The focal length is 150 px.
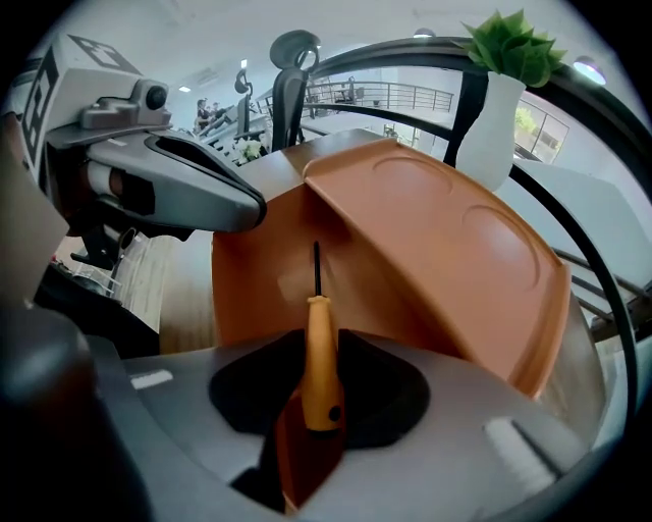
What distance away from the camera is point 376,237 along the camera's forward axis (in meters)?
0.103

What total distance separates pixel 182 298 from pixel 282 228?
188 millimetres

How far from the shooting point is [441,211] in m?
0.104

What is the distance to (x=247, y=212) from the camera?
8.0 centimetres

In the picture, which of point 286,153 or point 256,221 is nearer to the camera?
point 256,221

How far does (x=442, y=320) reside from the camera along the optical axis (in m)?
0.071

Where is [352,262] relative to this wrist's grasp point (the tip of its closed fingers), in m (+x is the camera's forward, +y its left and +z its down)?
(0.061, -0.040, -0.047)

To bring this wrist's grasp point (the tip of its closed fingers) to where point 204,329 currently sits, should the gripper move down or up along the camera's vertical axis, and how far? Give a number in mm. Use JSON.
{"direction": "down", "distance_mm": 38}

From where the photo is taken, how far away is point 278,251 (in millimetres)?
187

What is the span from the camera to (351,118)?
3.901 meters

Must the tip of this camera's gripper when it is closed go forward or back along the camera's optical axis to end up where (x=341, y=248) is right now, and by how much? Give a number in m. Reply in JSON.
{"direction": "forward", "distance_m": 0.072}

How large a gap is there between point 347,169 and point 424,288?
13.5 cm

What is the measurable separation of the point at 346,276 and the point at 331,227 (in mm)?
68

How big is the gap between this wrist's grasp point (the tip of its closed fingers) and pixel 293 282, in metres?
0.069

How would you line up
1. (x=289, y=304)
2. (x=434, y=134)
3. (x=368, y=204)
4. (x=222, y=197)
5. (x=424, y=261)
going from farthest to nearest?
1. (x=434, y=134)
2. (x=289, y=304)
3. (x=368, y=204)
4. (x=424, y=261)
5. (x=222, y=197)

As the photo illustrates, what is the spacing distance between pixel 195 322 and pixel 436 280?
0.849 feet

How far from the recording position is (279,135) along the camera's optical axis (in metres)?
0.496

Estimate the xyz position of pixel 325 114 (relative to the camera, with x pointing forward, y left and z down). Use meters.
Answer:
(3.568, -0.081, -4.145)

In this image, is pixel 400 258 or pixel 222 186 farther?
pixel 400 258

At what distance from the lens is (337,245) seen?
0.595ft

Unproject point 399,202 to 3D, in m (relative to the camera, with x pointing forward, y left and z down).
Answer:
(0.116, -0.064, -0.045)

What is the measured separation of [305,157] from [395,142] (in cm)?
25.1

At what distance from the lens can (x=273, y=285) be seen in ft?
0.545

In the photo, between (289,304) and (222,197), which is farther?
(289,304)

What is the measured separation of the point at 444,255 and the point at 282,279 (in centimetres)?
15.2

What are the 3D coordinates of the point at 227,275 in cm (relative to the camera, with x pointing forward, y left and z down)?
(14.6, 9.9, 2.0)

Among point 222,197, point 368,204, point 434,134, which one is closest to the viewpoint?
point 222,197
